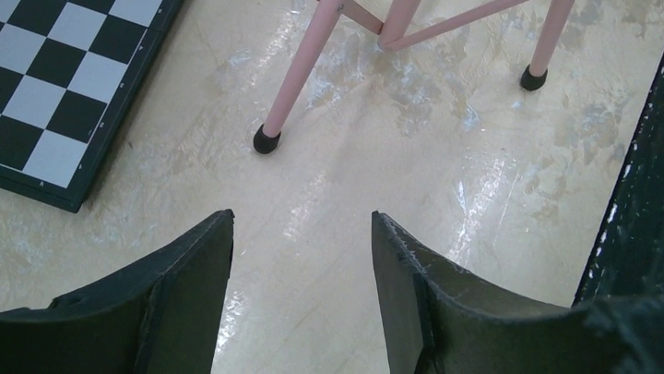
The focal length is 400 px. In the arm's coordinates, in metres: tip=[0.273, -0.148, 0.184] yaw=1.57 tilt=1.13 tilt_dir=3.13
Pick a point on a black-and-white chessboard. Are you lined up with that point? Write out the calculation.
Black-and-white chessboard: pixel (53, 4)
Going straight down, the gripper lands at: (303, 248)
Gap right in the picture ≈ -0.211 m
Gap up in the picture ≈ 0.195 m
Picture right, in the arm's axes = (cos(yaw), sin(yaw)) = (cos(1.57), sin(1.57)) = (0.001, 1.000)
Picture up, in the arm's axes = (-sin(yaw), cos(yaw)) = (-1.000, 0.001)
Move = gap right * picture right + gap up * picture up = -0.211 * (0.001, 1.000) + 0.195 * (-1.000, 0.001) = (-0.195, -0.211) m
Goal = tip + move = (0.273, -0.148) + (-0.195, -0.211) = (0.078, -0.359) m
Distance to move = sqrt((-0.195)^2 + (-0.211)^2) = 0.287 m
Lined up (within 0.02 m)? 0.287 >= 0.02, so no
